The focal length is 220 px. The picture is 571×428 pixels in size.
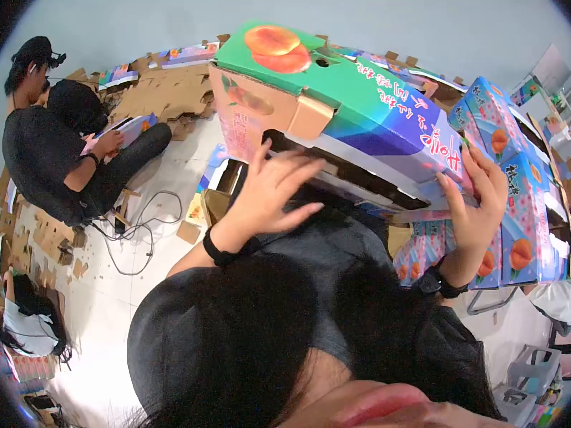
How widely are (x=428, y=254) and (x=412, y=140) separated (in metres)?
0.50

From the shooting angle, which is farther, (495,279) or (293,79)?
(495,279)

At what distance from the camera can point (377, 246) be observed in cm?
43.4

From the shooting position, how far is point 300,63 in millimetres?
171

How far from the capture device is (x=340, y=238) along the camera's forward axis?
415 mm

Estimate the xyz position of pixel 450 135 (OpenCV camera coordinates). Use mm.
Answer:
(199, -95, 197)

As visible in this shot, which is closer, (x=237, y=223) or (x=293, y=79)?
(x=293, y=79)

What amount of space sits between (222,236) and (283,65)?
24.9 cm

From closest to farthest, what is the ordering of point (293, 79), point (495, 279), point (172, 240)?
point (293, 79) → point (495, 279) → point (172, 240)

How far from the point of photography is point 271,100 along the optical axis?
0.19m

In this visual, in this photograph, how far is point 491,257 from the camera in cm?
28.4

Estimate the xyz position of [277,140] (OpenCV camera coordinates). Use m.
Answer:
(-0.012, -0.104, 0.300)

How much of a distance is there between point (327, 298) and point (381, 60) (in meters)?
1.36

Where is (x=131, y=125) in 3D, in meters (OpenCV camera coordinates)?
(-0.794, -0.451, 0.851)

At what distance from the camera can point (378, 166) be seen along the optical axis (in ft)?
0.83

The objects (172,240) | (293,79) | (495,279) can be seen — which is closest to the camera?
(293,79)

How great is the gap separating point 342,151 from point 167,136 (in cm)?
101.4

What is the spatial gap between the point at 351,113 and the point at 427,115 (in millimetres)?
106

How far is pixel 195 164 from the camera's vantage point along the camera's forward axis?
1055 mm

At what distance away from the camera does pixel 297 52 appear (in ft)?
0.57

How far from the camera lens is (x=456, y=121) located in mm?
441

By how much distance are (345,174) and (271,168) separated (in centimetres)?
20.2
